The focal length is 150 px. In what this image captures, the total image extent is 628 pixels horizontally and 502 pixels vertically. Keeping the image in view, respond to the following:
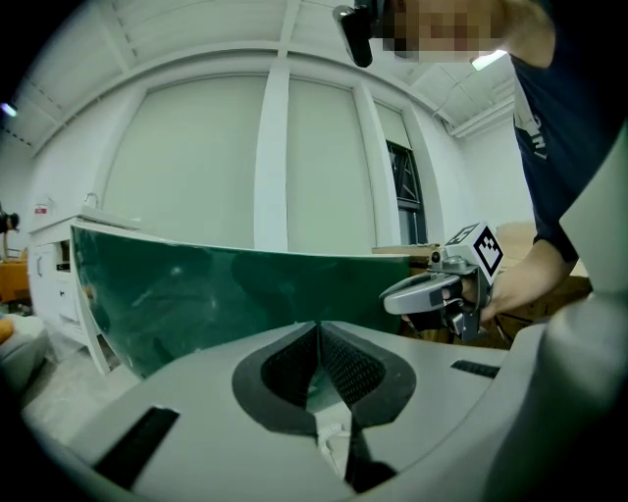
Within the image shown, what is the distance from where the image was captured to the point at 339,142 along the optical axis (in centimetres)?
116.9

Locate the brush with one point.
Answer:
(334, 444)

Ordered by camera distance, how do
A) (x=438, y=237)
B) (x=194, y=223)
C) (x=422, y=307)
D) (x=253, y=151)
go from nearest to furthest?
(x=422, y=307)
(x=194, y=223)
(x=253, y=151)
(x=438, y=237)

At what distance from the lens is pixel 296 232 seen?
40.49 inches

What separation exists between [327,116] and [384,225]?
1.202m

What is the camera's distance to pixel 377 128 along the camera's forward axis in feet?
3.621

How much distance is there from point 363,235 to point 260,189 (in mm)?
850

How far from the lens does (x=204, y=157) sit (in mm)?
848

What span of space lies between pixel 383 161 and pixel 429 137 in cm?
122.7

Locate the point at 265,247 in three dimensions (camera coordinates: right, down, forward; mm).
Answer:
(-291, -15, 843)

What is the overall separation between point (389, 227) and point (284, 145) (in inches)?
39.00

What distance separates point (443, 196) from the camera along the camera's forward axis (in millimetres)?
1333

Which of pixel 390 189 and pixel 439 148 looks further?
pixel 439 148

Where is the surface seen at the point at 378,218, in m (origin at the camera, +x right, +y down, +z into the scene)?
(0.535, -0.271, 1.185)

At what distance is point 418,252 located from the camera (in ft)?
1.749

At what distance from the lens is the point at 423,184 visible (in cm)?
147.0

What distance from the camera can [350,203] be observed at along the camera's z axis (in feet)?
3.821

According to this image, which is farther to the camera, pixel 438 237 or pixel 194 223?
pixel 438 237
